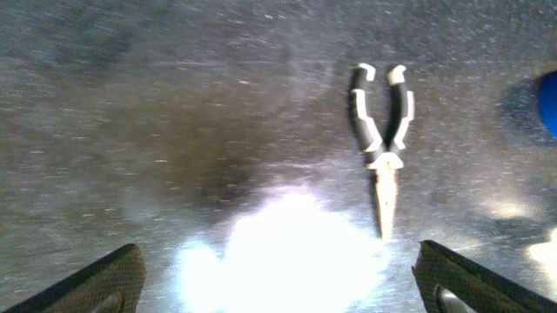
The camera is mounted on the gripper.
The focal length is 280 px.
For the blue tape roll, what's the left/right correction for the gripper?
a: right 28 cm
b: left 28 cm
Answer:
a
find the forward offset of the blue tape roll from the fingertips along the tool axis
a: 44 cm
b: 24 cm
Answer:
b
